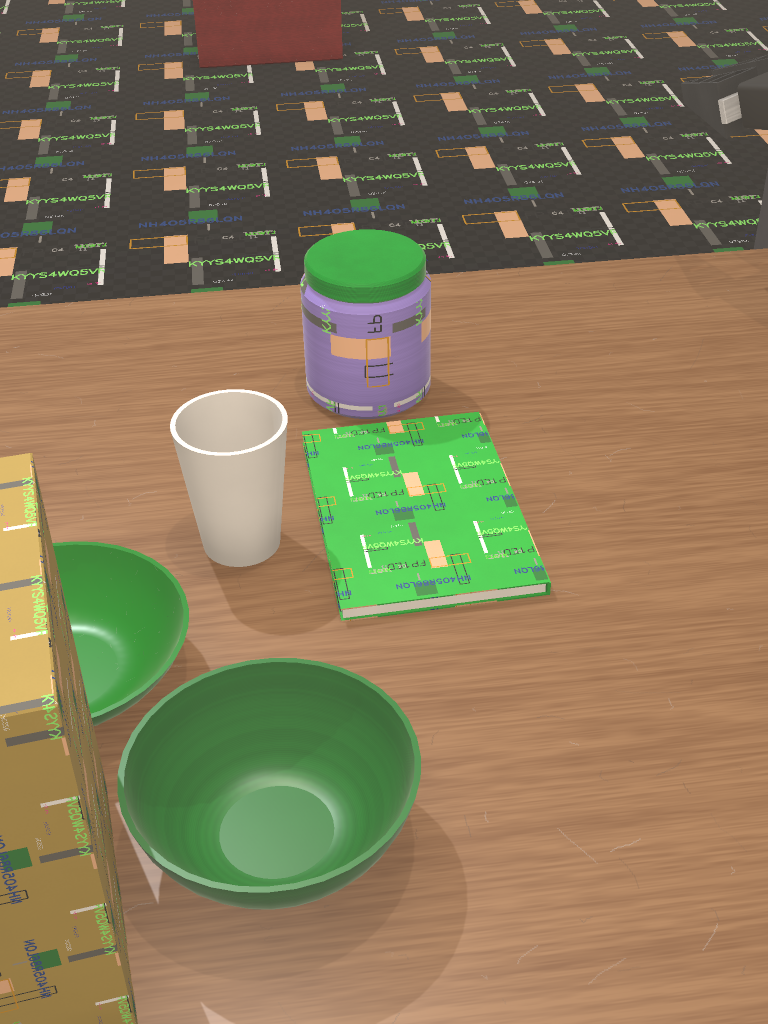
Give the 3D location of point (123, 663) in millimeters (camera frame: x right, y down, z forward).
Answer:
(-144, 84, 727)

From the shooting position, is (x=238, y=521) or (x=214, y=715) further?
(x=238, y=521)

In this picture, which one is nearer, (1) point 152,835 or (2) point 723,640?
(1) point 152,835

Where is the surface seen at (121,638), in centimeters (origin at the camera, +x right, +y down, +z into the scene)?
(-14.9, 7.2, 74.3)

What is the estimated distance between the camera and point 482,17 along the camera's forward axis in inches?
140.38

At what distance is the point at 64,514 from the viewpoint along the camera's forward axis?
840 millimetres

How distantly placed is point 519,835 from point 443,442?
317mm

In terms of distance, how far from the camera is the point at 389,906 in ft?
1.986

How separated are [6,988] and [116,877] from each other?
0.321 feet

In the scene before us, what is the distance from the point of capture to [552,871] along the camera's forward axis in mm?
619

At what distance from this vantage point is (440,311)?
1.036m

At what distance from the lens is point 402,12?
11.843 feet

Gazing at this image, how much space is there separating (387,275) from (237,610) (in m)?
0.249

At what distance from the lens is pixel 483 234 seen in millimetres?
2546

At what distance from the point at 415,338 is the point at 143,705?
32.4cm

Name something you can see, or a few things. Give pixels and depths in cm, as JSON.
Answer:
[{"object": "bowl", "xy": [269, 781], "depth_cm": 65.9}, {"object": "book", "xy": [419, 517], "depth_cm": 81.5}]

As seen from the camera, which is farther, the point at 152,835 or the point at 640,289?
the point at 640,289

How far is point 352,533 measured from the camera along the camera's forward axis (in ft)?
2.636
